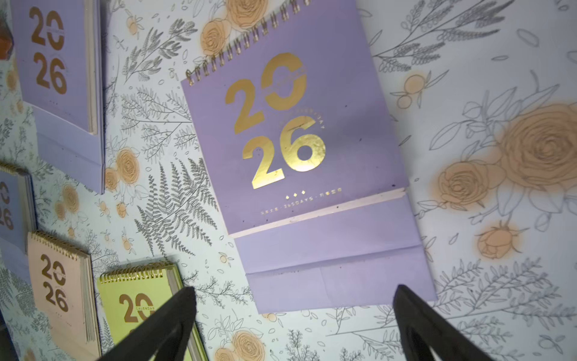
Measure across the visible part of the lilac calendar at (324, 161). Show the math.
Physical size ≈ 16.2 cm
Edge pixels: (215, 195), (396, 139)
Size in the image = √((396 − 215)² + (195 − 139)²) = 189 px
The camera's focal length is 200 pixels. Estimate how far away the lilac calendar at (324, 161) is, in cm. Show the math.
Depth = focal length × physical size / size in the image = 200 × 16.2 / 189 = 17.1 cm
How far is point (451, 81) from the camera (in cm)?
12.4
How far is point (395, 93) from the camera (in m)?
0.14
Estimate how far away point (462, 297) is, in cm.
13.8
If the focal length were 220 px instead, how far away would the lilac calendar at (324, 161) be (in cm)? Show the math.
Depth = focal length × physical size / size in the image = 220 × 16.2 / 189 = 18.9 cm
